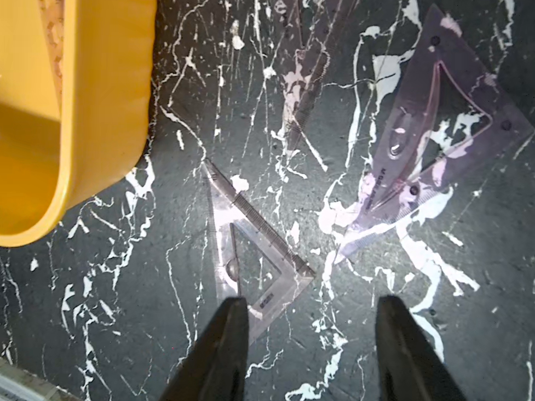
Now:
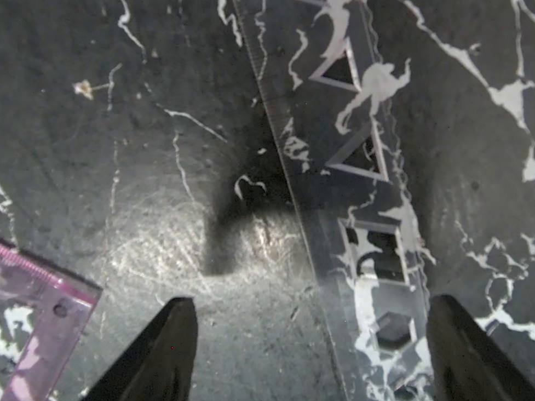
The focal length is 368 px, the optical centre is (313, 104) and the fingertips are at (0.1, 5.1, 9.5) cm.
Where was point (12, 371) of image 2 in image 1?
[441, 156]
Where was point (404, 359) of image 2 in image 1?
out of view
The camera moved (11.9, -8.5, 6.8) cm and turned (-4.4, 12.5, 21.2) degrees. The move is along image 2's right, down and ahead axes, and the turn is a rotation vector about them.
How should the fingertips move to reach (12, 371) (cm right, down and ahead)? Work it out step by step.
Same point in image 1: (441, 156)
Lens distortion: small
Without the rotation = (441, 156) rotated by (4.4, -12.5, -21.2) degrees = (362, 93)
Parallax in x = 362 − 12 = 350 px
Pixels from centre = 362 − 313 = 49 px
Depth = (focal length × move right − pixels from centre × move ahead) / parallax = (368 × 11.9 − 49 × 6.8) / 350 = (4379.2 − 333.2) / 350 = 4046 / 350 = 11.6 cm
Right of the camera ≈ -9.5 cm
Down from the camera ≈ 7.9 cm
Offset = (right, down, depth) − fingertips = (-9.5, 7.9, 11.6) − (0.1, 5.1, 9.5) = (-9.6, 2.8, 2.1) cm
Would the fingertips close on that exact spot? no
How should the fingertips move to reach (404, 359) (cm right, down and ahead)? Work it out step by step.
Same point in image 1: out of view, so can't triangulate
Estimated depth ≈ 11.4 cm
Right of the camera ≈ 2.8 cm
Down from the camera ≈ 7.3 cm
Offset = (right, down, depth) − fingertips = (2.8, 7.3, 11.4) − (0.1, 5.1, 9.5) = (2.7, 2.2, 1.9) cm
Would the fingertips close on that exact spot? no
